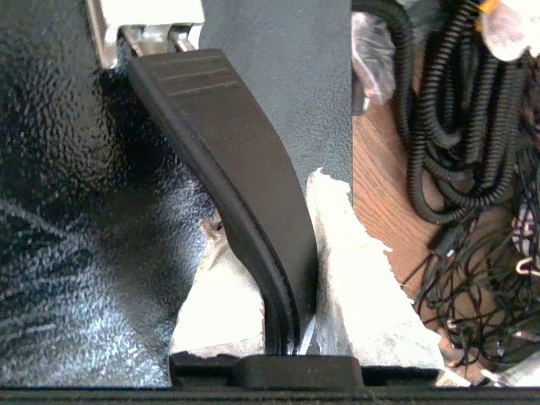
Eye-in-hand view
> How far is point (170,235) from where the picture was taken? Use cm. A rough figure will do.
about 24 centimetres
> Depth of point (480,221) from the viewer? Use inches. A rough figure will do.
about 27 inches
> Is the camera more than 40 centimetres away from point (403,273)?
yes
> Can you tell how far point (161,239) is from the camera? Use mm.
about 242 millimetres
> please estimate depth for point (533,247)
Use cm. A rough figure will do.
about 67 centimetres
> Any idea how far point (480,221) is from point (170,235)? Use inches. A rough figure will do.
about 24 inches
